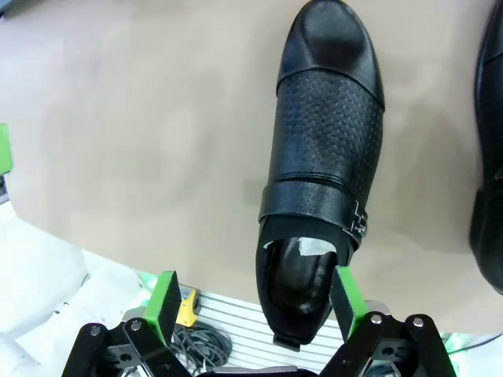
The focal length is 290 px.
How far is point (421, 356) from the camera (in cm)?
6.9
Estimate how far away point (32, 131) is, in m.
0.343
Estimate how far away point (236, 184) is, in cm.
27.8
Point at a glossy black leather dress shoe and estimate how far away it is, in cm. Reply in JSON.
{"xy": [327, 140], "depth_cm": 18.0}
